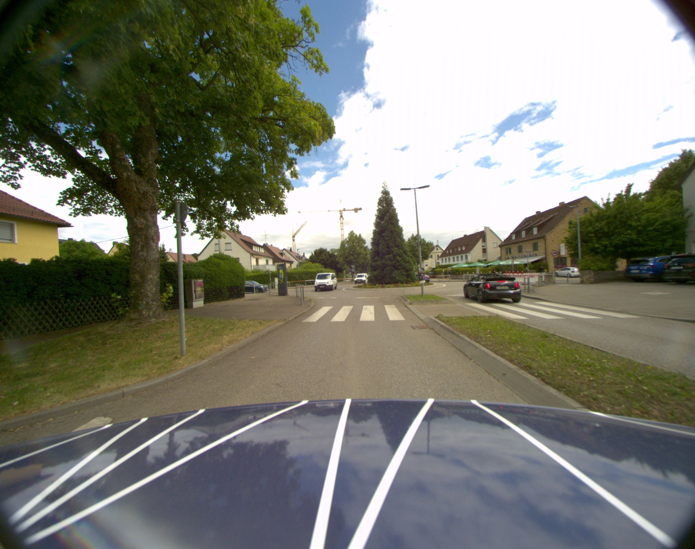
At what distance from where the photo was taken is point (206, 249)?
44.2m

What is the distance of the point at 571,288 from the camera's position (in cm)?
1593

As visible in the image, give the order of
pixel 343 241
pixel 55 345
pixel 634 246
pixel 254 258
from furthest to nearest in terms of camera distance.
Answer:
pixel 343 241
pixel 254 258
pixel 634 246
pixel 55 345

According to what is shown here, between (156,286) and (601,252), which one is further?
(601,252)

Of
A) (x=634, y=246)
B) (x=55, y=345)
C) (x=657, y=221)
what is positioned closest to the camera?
(x=55, y=345)

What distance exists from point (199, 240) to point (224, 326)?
22.0 ft

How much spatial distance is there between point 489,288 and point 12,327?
15913 mm

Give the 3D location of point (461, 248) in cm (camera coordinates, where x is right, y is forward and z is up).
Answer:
(3134, 6823, 800)

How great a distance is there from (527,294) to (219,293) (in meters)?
18.3

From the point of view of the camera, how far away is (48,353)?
16.5ft

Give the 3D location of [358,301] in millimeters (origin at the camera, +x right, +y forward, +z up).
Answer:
(594, 14518, -1458)

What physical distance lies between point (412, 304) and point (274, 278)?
29.7m

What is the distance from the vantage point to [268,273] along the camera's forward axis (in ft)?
123

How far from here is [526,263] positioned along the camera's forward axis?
40091 mm

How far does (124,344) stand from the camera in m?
5.49

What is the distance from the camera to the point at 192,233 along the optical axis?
467 inches

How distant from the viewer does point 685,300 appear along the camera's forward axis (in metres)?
9.52

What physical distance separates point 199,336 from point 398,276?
22196 millimetres

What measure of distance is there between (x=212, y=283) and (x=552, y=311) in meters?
16.8

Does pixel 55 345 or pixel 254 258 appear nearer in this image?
pixel 55 345

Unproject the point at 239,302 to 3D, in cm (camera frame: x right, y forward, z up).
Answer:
(-707, 1577, -161)

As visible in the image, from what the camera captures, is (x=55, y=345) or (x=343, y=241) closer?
(x=55, y=345)

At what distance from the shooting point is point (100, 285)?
853 centimetres
